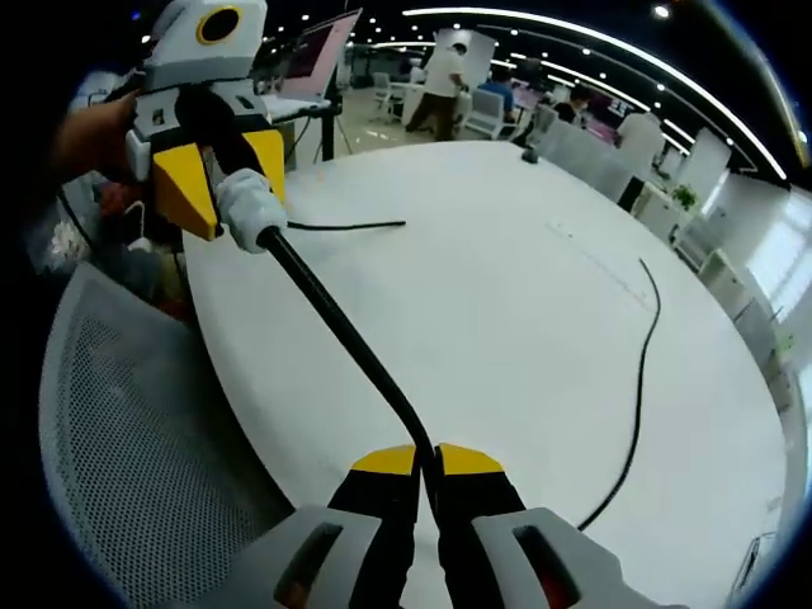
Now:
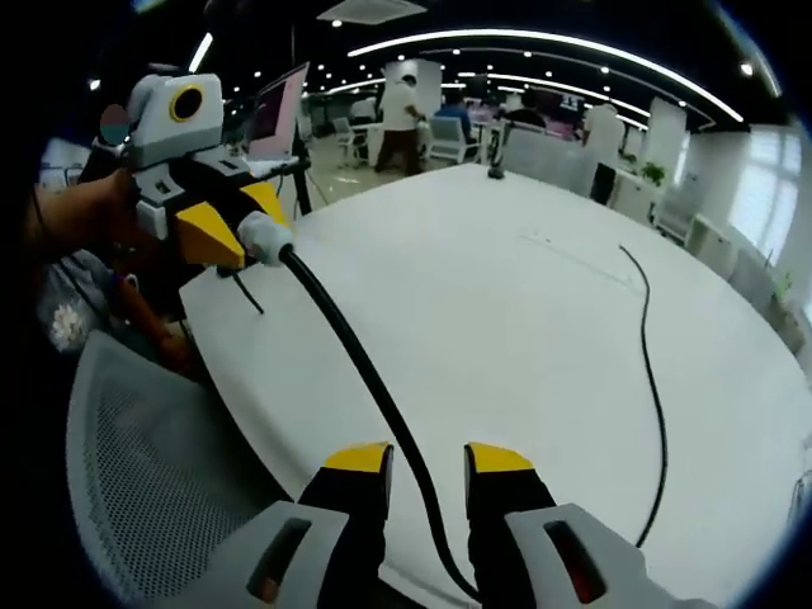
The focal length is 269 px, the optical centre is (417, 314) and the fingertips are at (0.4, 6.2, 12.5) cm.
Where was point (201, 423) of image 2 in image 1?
[180, 365]
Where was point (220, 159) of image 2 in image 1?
[238, 94]
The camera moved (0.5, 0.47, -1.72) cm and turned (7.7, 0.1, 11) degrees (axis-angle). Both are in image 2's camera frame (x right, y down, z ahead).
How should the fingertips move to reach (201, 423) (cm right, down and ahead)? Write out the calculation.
Same point in image 1: (180, 365)
Lens distortion: too large to triangulate
Depth by eye ~ 19.9 cm
Right of the camera ~ -23.0 cm
Down from the camera ~ 11.6 cm
Offset = (right, down, depth) - fingertips = (-23.0, 11.6, 19.9) - (0.4, 6.2, 12.5) = (-23.4, 5.4, 7.4) cm
Would closing now pinch that exact spot? no
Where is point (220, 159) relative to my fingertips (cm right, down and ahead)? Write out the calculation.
Same point in image 1: (238, 94)
Lens distortion: too large to triangulate
Depth by eye ~ 13.3 cm
Right of the camera ~ -14.6 cm
Down from the camera ~ -11.5 cm
Offset = (right, down, depth) - fingertips = (-14.6, -11.5, 13.3) - (0.4, 6.2, 12.5) = (-15.0, -17.7, 0.8) cm
Would closing now pinch that exact spot? no
